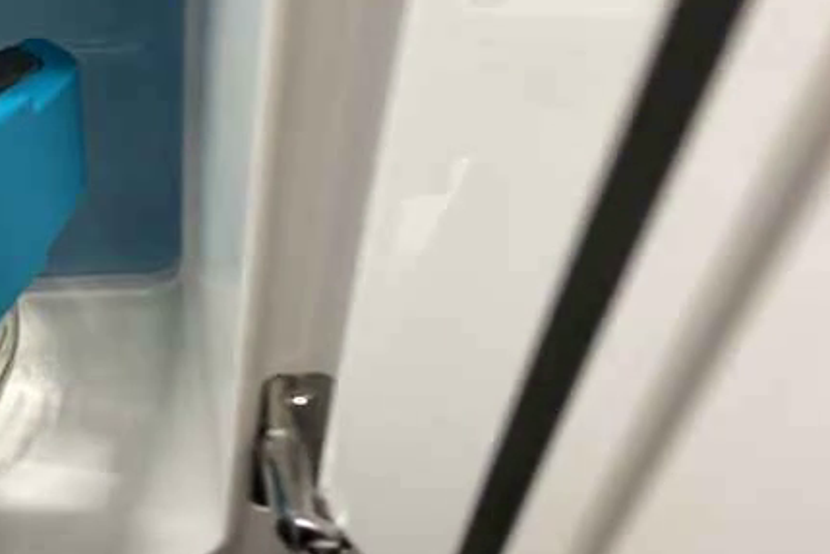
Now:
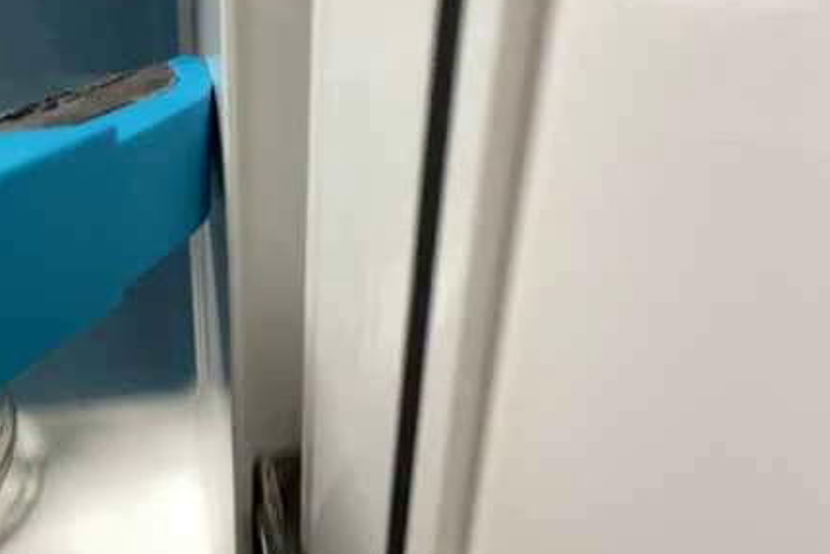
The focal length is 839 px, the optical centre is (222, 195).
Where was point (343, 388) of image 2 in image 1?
[421, 312]
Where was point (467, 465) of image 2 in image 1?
[636, 458]
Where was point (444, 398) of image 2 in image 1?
[629, 361]
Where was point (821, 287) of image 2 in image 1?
out of view
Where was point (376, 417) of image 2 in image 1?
[478, 364]
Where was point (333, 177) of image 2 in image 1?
out of view
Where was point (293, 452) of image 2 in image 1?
[318, 374]
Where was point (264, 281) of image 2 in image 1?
[305, 146]
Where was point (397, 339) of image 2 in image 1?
[545, 257]
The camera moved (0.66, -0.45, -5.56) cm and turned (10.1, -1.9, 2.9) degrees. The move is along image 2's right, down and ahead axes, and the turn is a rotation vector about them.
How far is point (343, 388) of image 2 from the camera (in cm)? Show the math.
In image 1: (421, 312)
Lens distortion: small
With the camera's turn undone = (421, 312) rotated by (-10.1, 1.9, -2.9) degrees = (469, 458)
Shift in x = 469 - 343 = 126 px
Pixels from centre = 469 - 222 = 247 px
Depth = (focal length * move right - pixels from centre * move ahead) / shift = (839 * 0.66 - 247 * (-5.56)) / 126 = (553.74 - (-1373.32)) / 126 = 1927.06 / 126 = 15.3 cm
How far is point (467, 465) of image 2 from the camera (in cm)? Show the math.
In image 1: (636, 458)
Lens distortion: small
With the camera's turn undone = (636, 458) rotated by (-10.1, 1.9, -2.9) degrees = (722, 614)
Shift in x = 722 - 467 = 255 px
Pixels from centre = 722 - 222 = 500 px
Depth = (focal length * move right - pixels from centre * move ahead) / shift = (839 * 0.66 - 500 * (-5.56)) / 255 = (553.74 - (-2780)) / 255 = 3333.74 / 255 = 13.1 cm
